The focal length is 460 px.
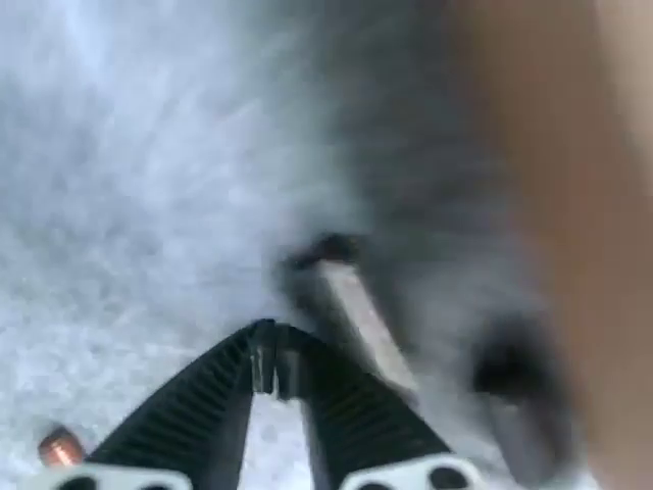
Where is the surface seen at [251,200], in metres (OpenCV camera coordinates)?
(-0.016, -0.008, 0.109)

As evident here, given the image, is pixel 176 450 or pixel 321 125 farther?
pixel 321 125

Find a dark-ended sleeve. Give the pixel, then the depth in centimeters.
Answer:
(342, 291), 11.7 centimeters

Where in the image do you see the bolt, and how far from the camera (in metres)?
(61, 445), 0.133 metres

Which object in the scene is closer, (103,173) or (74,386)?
(103,173)

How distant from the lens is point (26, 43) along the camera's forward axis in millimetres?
94

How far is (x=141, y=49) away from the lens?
9.6 centimetres

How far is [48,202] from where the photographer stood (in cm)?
10.6

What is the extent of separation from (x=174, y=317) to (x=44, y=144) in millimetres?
51

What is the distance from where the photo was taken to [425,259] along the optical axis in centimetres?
11.7

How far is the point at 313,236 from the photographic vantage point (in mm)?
113

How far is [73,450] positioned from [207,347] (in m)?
0.054

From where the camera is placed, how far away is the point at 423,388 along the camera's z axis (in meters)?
0.132

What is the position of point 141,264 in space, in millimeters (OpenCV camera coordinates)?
(-44, 7, 114)

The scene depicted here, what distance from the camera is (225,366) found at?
10.4 centimetres

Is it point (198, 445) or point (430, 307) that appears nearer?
point (198, 445)

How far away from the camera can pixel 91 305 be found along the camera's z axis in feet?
0.386

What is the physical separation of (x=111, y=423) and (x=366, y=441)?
8.5 centimetres

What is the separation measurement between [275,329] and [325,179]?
3.9cm
